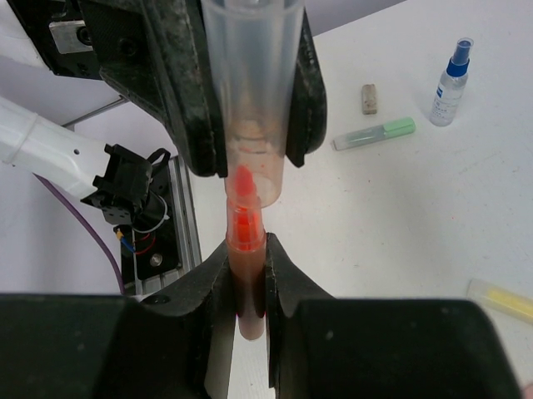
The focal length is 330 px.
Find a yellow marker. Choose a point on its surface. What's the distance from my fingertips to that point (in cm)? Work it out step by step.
Where the fingertips would meet: pixel (252, 240), depth ≈ 14.9 cm
Yellow marker: pixel (515, 305), depth ≈ 34.6 cm
Forward = object depth - fingertip depth = 34.6 - 14.9 = 19.7 cm
Right of the fingertips ≈ 27.3 cm
Down from the fingertips ≈ 9.2 cm
Total distance = √(forward² + right² + down²) = √(19.7² + 27.3² + 9.2²) = 34.9 cm
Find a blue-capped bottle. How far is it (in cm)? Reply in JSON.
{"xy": [454, 78], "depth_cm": 40.4}
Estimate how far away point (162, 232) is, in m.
0.51
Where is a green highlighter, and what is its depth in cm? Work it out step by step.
Pixel: (404, 126)
Opposite edges: (333, 144), (414, 124)
Apparent span = √((414 - 333)² + (144 - 124)²) = 83 px
Actual span ≈ 11.9 cm
Depth = focal length × actual span / apparent span = 330 × 11.9 / 83 = 47.3 cm
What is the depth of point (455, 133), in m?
0.47
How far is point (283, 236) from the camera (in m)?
0.46
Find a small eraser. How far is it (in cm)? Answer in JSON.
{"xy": [369, 89], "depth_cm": 52.4}
